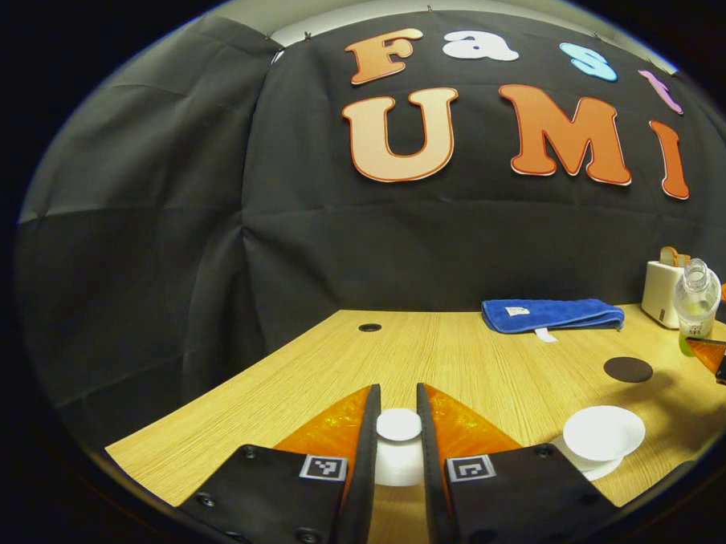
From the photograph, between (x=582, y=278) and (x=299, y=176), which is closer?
(x=582, y=278)

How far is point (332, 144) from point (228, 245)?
427 millimetres

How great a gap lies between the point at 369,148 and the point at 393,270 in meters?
0.394

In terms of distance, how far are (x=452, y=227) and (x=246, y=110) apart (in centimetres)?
76.4

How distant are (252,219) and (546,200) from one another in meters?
0.794

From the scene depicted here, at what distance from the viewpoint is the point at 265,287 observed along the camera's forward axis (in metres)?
0.734

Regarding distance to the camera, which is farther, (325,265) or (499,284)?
(325,265)

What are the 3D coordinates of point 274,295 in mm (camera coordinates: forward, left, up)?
(743, 270, -79)

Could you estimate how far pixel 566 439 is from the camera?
11.1cm

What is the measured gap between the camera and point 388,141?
607mm

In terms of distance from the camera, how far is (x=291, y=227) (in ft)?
2.321

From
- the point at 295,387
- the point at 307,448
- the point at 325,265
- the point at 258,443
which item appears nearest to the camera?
the point at 307,448

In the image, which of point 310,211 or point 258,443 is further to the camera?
point 310,211

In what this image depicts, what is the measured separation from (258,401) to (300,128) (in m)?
0.774

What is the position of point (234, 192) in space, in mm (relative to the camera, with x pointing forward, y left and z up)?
(629, 368, 253)

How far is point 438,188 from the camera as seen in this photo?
59.9cm

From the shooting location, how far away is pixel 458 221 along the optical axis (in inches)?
23.78

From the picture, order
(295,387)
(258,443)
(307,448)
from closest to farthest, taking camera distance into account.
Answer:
(307,448) → (258,443) → (295,387)

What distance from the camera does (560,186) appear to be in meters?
0.465

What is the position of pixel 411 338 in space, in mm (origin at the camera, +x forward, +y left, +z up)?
(541, -105, -166)

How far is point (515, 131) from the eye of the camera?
18.52 inches

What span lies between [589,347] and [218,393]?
26.33 inches

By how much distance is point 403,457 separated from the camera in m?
0.079
